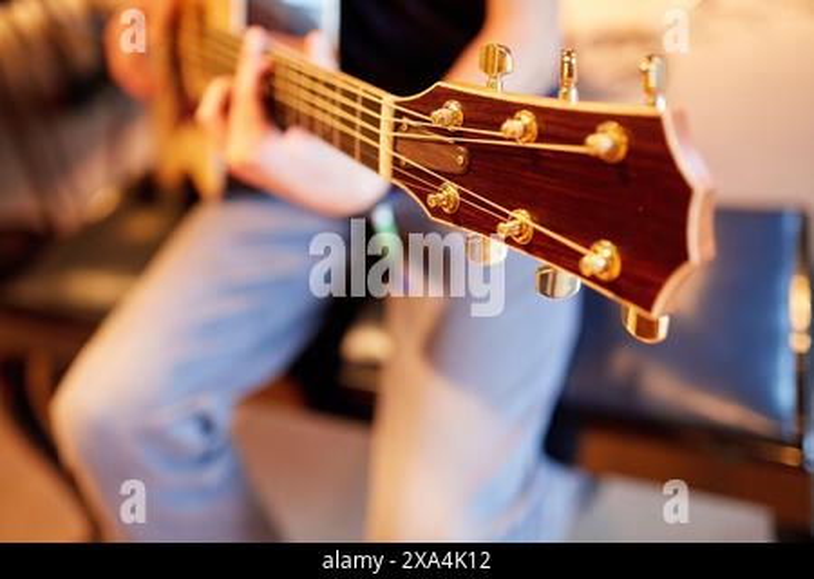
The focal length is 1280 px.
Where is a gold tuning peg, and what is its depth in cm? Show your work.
Location: (568, 76)
Opposite edges: (568, 49), (568, 102)
Span in the image = 102 - 49 = 53 px
Real span: about 2.8 cm
Depth = focal length * real span / span in the image = 1280 * 2.8 / 53 = 67.6 cm
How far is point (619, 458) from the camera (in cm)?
100.1
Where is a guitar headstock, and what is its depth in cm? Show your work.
Location: (563, 183)
Opposite edges: (393, 107), (711, 252)
Span in the image = sqrt((711 - 393)^2 + (252 - 107)^2) = 349 px
Real span: about 18.3 cm
Depth = focal length * real span / span in the image = 1280 * 18.3 / 349 = 67.1 cm
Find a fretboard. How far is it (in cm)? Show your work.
Location: (302, 94)
Opposite edges: (181, 33), (378, 132)
Span in the image = sqrt((378 - 181)^2 + (132 - 33)^2) = 220 px
Real span: about 14.5 cm
Depth = focal length * real span / span in the image = 1280 * 14.5 / 220 = 84.4 cm
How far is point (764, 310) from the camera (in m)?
1.03
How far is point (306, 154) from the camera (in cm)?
96.6
